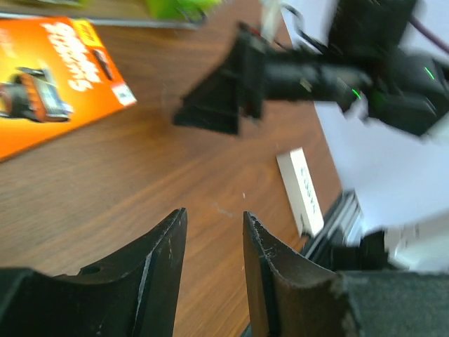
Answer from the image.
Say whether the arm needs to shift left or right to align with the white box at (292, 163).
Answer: right
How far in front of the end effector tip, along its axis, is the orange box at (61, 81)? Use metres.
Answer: 0.147 m
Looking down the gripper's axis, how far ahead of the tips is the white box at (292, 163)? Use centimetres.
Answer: 28.3 cm
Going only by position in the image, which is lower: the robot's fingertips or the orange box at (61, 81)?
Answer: the robot's fingertips
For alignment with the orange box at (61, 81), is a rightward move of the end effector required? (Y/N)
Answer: N
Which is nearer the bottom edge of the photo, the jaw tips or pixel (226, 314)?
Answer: pixel (226, 314)
